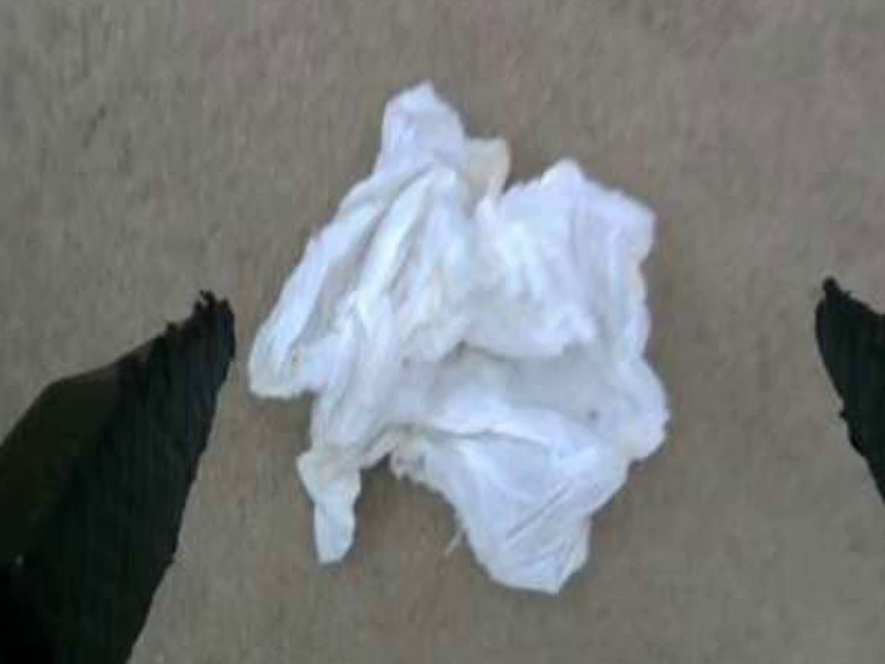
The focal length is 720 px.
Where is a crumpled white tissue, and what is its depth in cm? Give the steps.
Location: (470, 341)
Edge pixels: (291, 272), (630, 466)
Apparent span = sqrt((630 - 291)^2 + (466 - 272)^2) = 391 px
True span: about 9.8 cm
Distance = focal length * true span / apparent span = 720 * 9.8 / 391 = 18.0 cm
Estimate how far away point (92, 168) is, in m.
0.203
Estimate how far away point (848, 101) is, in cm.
21.5
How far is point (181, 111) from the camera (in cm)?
20.6
